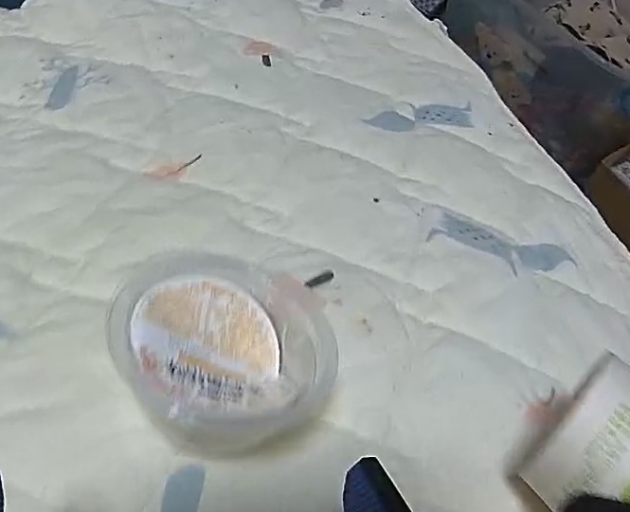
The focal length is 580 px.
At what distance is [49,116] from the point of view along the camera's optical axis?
10.99 inches

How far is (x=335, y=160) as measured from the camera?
0.306 m

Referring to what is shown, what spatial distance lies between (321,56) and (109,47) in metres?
0.141

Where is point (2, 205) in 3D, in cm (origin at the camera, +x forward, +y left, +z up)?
(23.0, 13.5, 2.5)

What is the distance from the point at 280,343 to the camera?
0.655ft

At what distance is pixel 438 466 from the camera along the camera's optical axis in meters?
0.197

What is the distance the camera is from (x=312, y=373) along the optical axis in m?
0.205

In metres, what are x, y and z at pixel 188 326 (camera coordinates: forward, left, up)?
(0.177, 0.039, -0.022)

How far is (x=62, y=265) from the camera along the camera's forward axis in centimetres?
21.5

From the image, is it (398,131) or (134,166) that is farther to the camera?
(398,131)

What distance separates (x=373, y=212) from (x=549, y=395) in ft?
0.388

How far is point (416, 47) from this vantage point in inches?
16.62

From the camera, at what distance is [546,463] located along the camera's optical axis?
166 mm

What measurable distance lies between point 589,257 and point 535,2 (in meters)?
0.936

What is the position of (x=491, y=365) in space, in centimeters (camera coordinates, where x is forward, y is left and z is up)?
(23.6, -7.6, -4.3)

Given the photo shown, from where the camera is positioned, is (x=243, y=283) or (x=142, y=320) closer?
(x=142, y=320)

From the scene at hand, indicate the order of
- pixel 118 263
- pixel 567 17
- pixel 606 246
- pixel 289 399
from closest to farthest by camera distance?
1. pixel 289 399
2. pixel 118 263
3. pixel 606 246
4. pixel 567 17

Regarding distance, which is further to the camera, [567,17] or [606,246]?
[567,17]

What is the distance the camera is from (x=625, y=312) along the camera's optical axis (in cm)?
28.8

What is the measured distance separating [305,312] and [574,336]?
138 mm

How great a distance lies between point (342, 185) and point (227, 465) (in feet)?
0.521

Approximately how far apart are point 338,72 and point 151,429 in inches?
10.81

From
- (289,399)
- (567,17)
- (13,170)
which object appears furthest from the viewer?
(567,17)
